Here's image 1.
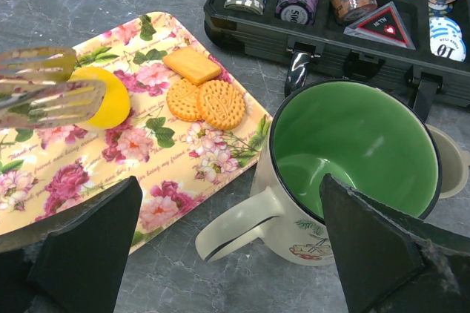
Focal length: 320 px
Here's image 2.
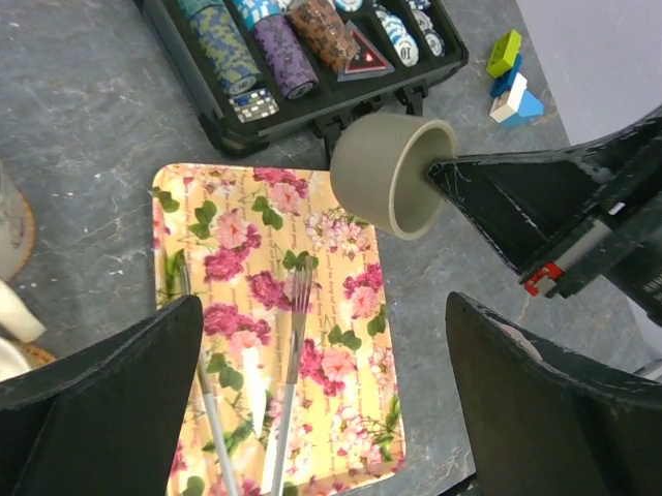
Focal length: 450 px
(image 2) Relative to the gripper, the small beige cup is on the right.
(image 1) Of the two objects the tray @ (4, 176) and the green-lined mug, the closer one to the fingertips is the green-lined mug.
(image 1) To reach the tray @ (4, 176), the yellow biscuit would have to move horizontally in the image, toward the left.
